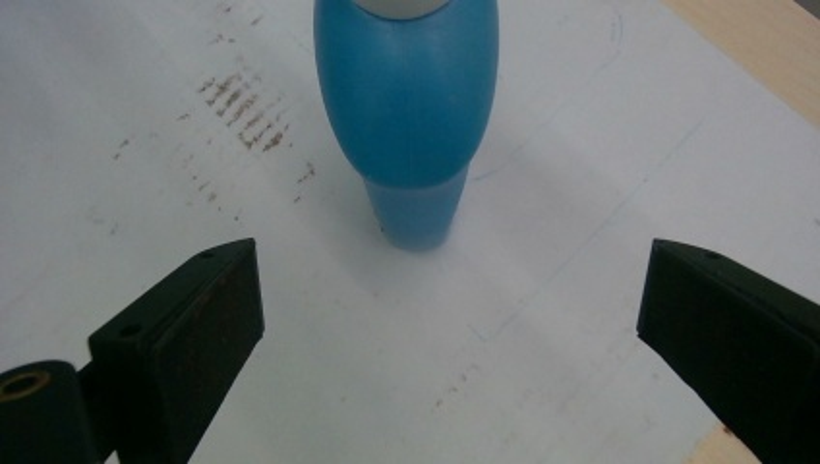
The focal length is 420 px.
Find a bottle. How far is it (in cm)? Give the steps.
Position in the image: (405, 107)
Opposite edges: (331, 125), (486, 125)
Size in pixels = 486 - 331 = 155 px
Physical size ~ 4.4 cm
Distance = focal length * physical size / size in pixels = 420 * 4.4 / 155 = 11.9 cm
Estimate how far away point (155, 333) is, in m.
0.061
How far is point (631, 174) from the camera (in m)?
0.270
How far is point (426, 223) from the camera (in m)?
0.196
